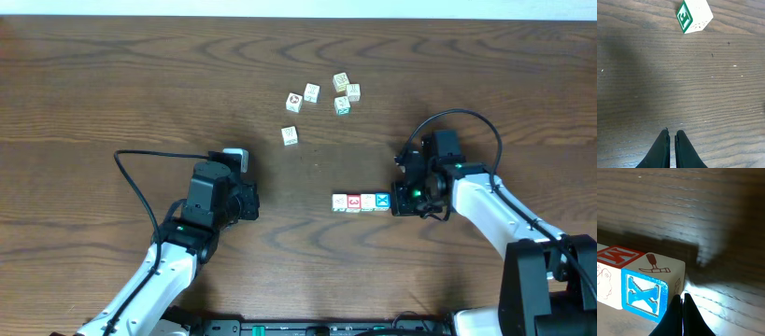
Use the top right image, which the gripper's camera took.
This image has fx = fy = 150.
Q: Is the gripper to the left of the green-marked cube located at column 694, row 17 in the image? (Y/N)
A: Y
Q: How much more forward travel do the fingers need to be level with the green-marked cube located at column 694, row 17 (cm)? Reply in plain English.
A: Measured along the approach axis, the fingertips are short of the green-marked cube located at column 694, row 17 by 12.2 centimetres.
